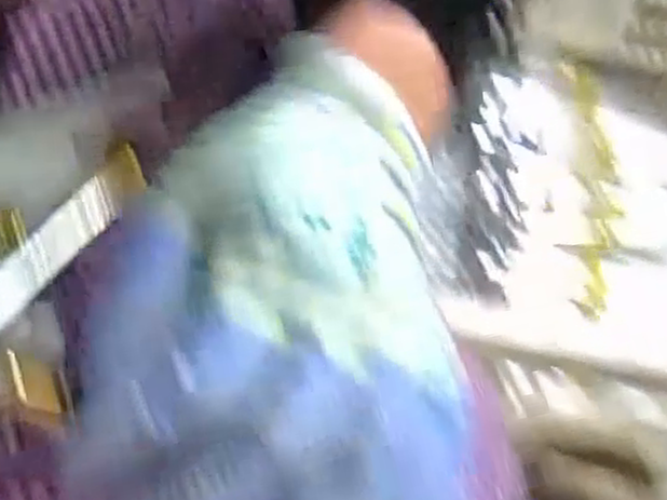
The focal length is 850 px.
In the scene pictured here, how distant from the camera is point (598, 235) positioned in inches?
26.56

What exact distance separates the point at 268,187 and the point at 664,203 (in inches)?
25.41

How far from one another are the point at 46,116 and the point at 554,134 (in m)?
0.509

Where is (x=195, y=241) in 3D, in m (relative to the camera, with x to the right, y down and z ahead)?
(-0.038, -0.002, 0.235)

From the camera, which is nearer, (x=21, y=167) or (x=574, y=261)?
(x=21, y=167)

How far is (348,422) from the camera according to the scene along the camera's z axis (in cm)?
21.3

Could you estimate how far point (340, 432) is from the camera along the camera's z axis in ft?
0.696

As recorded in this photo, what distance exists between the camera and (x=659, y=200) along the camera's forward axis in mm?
787

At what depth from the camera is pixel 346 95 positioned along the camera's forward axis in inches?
10.32

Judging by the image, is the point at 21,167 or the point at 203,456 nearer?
the point at 203,456

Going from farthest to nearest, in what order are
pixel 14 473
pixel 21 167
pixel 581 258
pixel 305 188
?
pixel 581 258 > pixel 21 167 > pixel 14 473 > pixel 305 188

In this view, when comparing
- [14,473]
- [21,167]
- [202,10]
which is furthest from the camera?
[202,10]

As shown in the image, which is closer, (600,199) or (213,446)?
(213,446)

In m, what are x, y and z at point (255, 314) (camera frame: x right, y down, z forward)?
(-0.019, 0.016, 0.213)

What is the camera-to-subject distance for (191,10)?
1.122 feet

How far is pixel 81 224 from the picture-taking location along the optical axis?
278 millimetres

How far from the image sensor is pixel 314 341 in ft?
0.702

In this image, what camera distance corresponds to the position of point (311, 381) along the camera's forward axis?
0.695 feet

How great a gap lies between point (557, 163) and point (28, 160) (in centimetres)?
50.3

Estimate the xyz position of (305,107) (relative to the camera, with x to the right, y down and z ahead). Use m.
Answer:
(-0.008, -0.042, 0.251)

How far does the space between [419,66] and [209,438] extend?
0.477ft

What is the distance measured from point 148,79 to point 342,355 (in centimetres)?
16.2

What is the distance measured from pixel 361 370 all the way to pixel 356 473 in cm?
2.5
